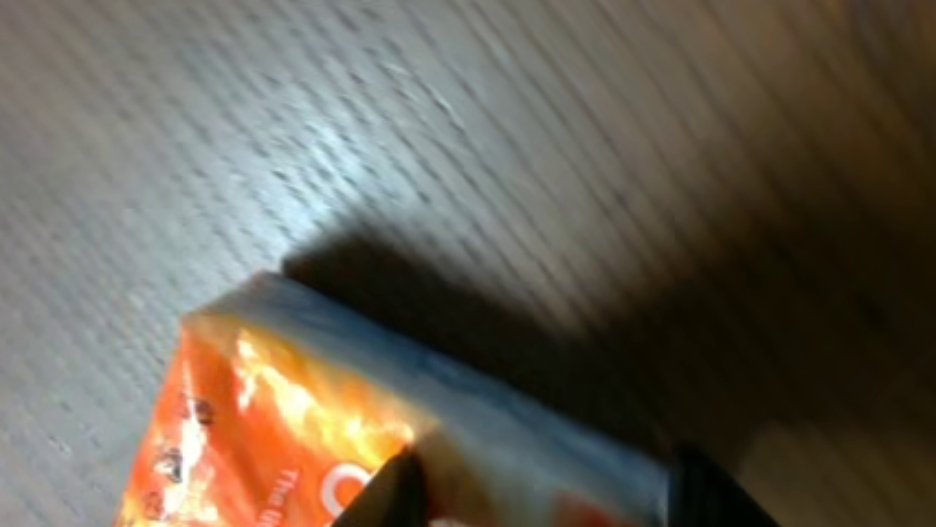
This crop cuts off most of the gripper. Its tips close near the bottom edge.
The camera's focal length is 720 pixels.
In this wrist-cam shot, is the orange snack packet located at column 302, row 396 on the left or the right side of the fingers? left
